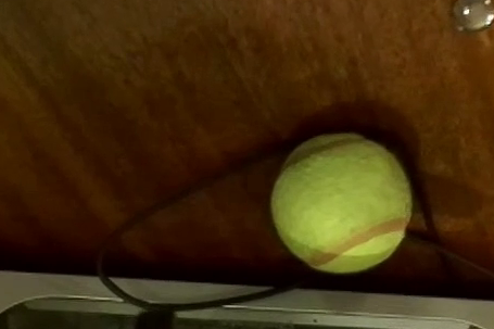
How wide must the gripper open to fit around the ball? 0.060 meters or so.
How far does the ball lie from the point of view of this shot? Looks like 0.339 meters.
